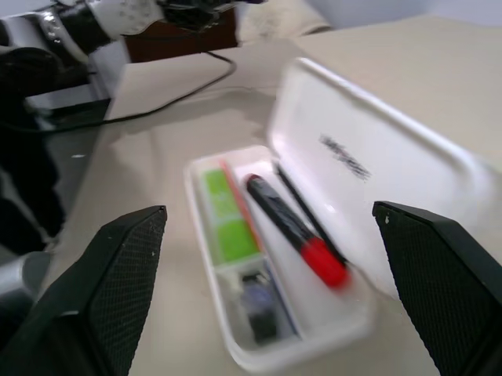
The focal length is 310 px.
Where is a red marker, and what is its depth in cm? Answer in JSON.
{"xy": [330, 269], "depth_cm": 18.9}
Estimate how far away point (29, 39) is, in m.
0.311
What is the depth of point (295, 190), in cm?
25.2
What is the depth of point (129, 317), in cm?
7.0
